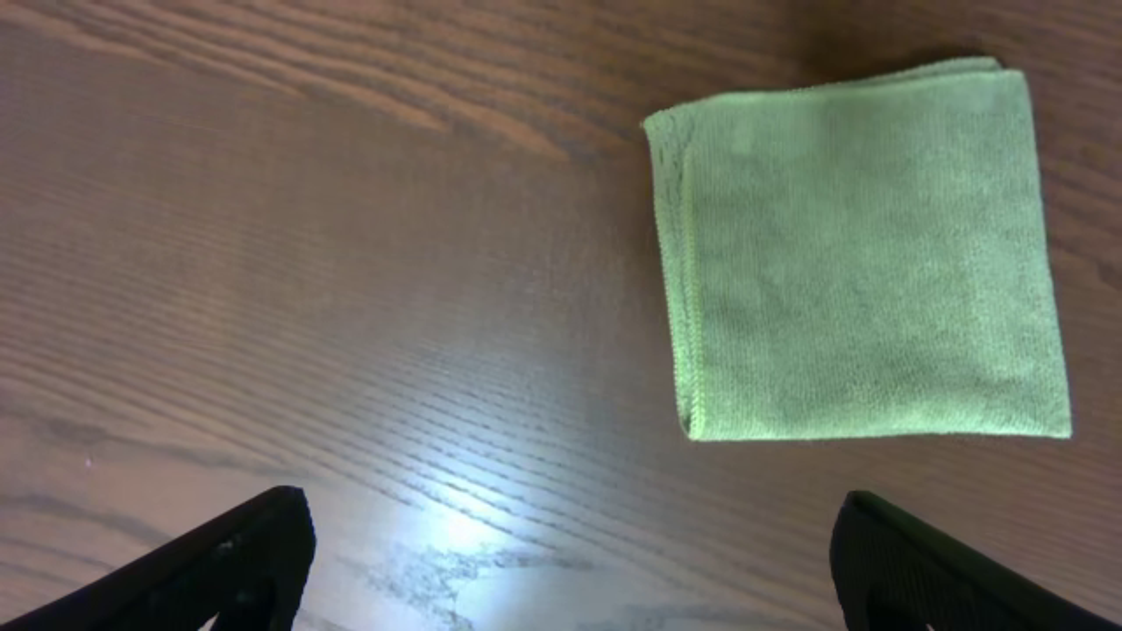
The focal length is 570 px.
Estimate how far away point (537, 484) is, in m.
0.270
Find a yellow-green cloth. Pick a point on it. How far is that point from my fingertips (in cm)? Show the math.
Where the fingertips would meet: pixel (559, 518), depth ≈ 9.5 cm
Yellow-green cloth: pixel (851, 212), depth ≈ 23.8 cm
Ahead = object depth - fingertip depth = 23.8 - 9.5 = 14.3 cm
Right of the fingertips ≈ 12.1 cm
Down from the fingertips ≈ -7.7 cm
Total distance = sqrt(ahead^2 + right^2 + down^2) = sqrt(14.3^2 + 12.1^2 + (-7.7)^2) = 20.3 cm
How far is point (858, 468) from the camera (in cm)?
25.8
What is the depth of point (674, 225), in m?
0.249
